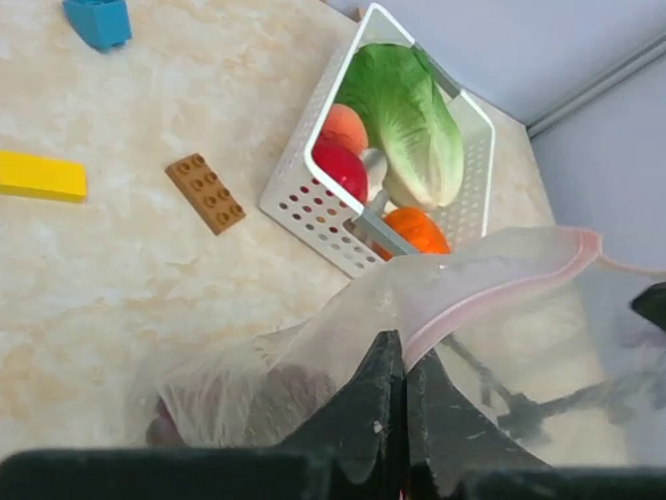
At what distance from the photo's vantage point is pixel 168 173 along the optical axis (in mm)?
466

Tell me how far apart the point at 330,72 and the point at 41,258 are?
0.342 meters

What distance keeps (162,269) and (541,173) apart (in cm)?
78.7

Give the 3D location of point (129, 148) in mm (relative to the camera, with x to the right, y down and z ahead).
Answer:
(-151, -76, 457)

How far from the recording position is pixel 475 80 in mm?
927

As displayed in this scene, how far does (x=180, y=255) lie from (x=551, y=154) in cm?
78.0

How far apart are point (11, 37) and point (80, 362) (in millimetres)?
238

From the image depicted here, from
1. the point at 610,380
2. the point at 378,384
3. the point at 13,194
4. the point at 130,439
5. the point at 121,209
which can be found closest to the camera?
the point at 378,384

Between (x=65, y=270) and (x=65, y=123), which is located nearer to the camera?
(x=65, y=270)

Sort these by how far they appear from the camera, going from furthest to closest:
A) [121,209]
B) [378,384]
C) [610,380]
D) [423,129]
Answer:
[423,129] > [121,209] > [610,380] > [378,384]

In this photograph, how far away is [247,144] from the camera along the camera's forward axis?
0.539 meters

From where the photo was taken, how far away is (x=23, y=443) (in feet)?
1.077

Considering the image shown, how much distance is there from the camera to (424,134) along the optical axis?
58.0 cm

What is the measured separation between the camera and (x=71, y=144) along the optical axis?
16.83 inches

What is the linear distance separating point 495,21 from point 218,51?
449 millimetres

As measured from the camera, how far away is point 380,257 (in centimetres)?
49.8

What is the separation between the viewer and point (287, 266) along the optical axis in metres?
0.505

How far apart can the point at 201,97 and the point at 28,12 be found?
135mm

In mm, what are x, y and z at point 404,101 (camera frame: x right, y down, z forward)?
(74, -148, 580)

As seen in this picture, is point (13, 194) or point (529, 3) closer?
point (13, 194)

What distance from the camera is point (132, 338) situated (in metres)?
0.392

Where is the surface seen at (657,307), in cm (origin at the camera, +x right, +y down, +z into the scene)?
(11.1, 2.0, 18.4)
